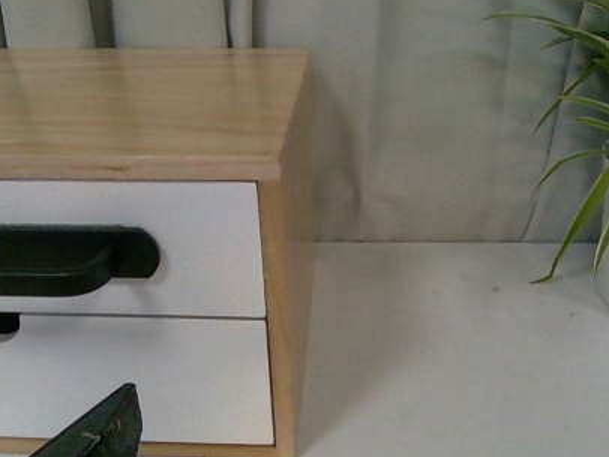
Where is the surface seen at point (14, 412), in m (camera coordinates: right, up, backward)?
(-0.183, -0.117, -0.375)

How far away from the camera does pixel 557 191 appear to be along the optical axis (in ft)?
1.994

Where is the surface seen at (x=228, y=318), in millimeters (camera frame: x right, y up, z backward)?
(-41, -50, -328)

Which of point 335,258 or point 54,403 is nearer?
point 54,403

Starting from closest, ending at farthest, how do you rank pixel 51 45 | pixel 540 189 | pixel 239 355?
pixel 239 355, pixel 51 45, pixel 540 189

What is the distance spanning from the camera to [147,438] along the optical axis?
380 mm

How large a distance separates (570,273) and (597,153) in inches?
5.06

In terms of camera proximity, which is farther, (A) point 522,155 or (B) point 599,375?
(A) point 522,155

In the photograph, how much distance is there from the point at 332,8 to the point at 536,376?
350 mm

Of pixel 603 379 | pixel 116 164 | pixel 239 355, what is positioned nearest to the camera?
pixel 116 164

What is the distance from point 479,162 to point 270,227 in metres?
0.363

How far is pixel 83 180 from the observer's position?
295 mm

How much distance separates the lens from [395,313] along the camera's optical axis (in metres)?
0.537

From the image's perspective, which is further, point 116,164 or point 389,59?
point 389,59

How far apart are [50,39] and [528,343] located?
0.495 meters

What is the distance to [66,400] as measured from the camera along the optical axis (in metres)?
0.367

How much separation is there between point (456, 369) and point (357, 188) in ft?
0.732

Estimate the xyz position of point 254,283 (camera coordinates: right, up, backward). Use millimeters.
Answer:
(-26, -29, -314)

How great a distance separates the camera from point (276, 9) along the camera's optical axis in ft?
1.723

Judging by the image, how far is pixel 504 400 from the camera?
437mm

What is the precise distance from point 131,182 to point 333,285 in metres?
0.319

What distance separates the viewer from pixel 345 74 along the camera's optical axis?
0.550 m

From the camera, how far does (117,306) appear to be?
32.8 cm
